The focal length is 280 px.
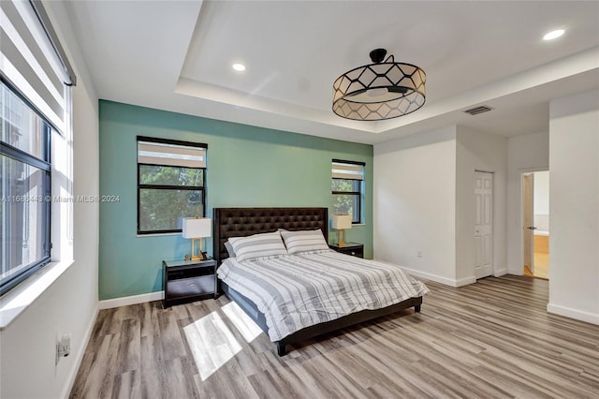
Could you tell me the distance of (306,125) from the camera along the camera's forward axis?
15.0 ft

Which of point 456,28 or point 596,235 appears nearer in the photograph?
point 456,28

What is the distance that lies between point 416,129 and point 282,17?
11.0ft

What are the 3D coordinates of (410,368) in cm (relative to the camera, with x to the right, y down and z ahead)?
(90, 138, 229)

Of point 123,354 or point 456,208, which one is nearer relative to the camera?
point 123,354

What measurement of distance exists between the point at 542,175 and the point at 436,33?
25.8ft

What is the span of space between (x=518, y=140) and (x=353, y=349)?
5.22m

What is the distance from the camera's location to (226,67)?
3.08 meters

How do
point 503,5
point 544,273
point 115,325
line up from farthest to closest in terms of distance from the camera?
point 544,273
point 115,325
point 503,5

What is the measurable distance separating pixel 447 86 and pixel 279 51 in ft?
7.26

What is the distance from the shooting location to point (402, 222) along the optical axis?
17.5 ft

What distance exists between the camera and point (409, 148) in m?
5.21

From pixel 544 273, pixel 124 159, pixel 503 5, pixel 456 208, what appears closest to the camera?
pixel 503 5

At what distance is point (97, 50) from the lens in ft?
7.94

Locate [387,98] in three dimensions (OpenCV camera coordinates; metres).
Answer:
(0.92, -1.04, 2.92)

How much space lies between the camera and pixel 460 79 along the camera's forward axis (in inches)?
131

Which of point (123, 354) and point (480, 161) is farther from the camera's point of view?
point (480, 161)

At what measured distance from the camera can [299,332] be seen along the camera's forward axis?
2.52 metres

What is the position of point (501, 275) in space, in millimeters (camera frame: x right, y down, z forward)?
(3833, 1450, 5336)

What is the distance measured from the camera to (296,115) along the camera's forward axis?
13.8 feet

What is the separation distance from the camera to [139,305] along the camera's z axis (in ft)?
11.7

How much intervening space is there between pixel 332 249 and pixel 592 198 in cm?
334

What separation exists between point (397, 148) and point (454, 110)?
1638mm
